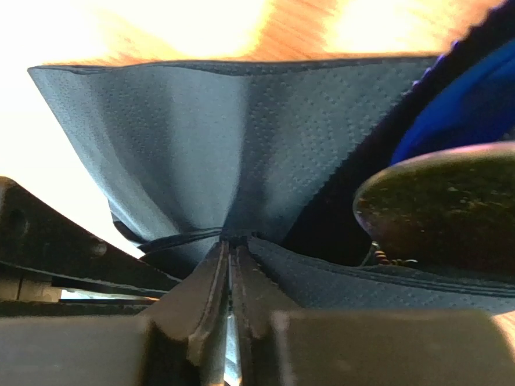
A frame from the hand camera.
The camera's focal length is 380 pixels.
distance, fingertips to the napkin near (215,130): 5.5 centimetres.
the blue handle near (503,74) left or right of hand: Right.
